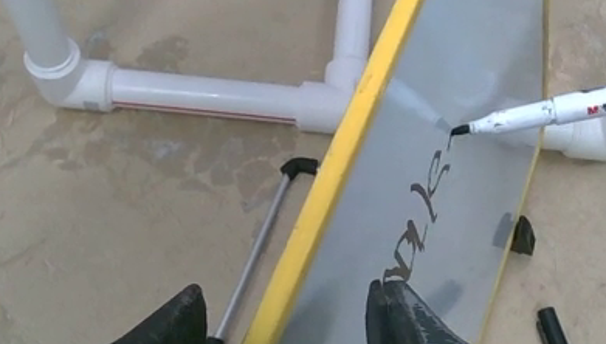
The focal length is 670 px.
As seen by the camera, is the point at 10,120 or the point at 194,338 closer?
the point at 194,338

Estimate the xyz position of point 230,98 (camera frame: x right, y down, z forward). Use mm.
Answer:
(-47, -48, 444)

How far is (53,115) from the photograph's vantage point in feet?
1.506

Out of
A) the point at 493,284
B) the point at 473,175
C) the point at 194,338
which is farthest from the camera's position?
the point at 493,284

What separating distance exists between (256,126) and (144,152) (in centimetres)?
7.7

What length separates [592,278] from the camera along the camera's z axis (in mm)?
436

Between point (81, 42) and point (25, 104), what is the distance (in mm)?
60

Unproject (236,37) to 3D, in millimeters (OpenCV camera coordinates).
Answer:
(-48, -98, 493)

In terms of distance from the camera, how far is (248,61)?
48.7 cm

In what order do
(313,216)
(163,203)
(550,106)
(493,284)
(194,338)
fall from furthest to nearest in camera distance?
(163,203) > (493,284) > (550,106) > (313,216) > (194,338)

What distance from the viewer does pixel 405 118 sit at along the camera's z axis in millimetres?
180

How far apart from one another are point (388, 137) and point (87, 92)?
314mm

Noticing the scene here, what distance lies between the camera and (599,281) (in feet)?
1.431

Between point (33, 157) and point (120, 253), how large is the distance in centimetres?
9.0

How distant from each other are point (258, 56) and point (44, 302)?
220 mm

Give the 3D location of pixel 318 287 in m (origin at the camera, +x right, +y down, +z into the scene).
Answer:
(0.004, 0.027, 0.153)

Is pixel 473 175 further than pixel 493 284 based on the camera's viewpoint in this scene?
No

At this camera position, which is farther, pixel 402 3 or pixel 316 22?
pixel 316 22

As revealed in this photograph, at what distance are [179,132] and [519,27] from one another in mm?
255

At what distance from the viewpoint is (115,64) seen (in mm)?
450

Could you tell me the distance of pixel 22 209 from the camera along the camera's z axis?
1.415 ft

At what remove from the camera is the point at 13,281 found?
0.413 meters

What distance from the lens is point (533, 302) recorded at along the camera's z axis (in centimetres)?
42.7
